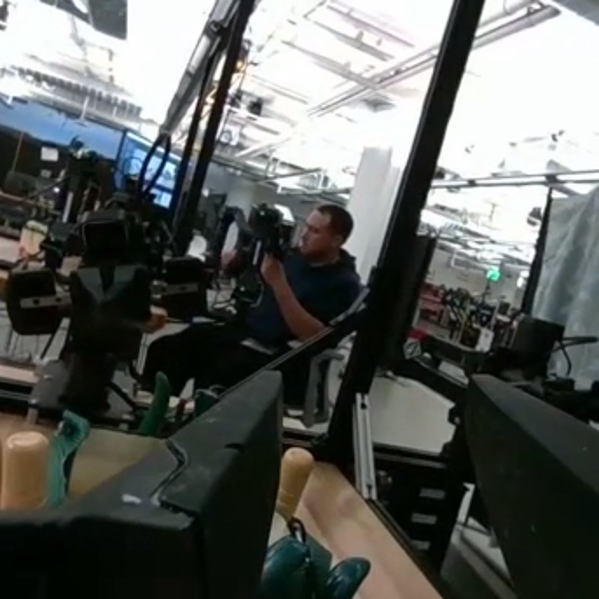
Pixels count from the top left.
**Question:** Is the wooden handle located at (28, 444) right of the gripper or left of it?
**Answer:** left

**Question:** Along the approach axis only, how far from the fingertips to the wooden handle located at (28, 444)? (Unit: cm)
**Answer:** 9.4

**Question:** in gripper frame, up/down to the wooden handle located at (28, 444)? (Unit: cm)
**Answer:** down 7.1

